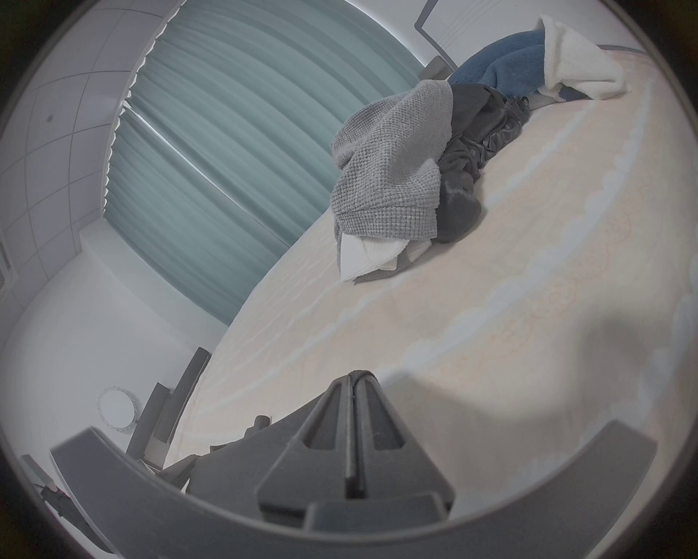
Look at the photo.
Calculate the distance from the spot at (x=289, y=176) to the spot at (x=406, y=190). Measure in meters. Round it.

~1.42 m

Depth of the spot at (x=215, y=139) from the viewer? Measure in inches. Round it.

~41 in

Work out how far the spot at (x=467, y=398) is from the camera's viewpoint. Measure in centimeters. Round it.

~7 cm

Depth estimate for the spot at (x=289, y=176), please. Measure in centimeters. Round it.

~126 cm

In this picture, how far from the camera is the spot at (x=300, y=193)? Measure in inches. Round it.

~53 in

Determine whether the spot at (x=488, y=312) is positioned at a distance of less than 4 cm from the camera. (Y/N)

N

